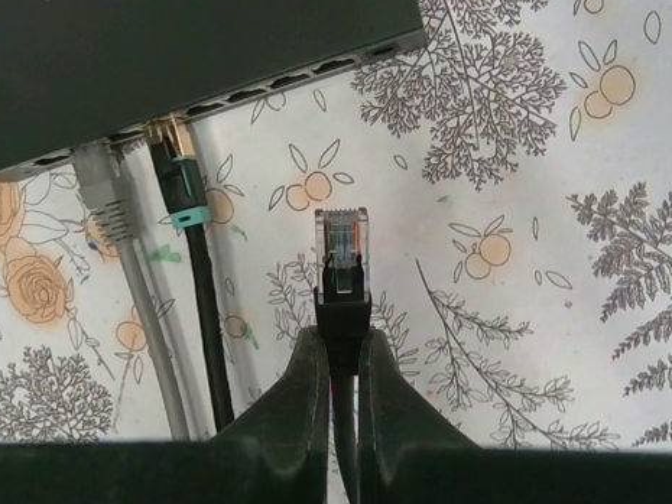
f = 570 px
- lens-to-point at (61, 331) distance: 22.0 centimetres
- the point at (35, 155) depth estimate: 18.3 centimetres
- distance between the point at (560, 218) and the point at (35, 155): 16.6 centimetres
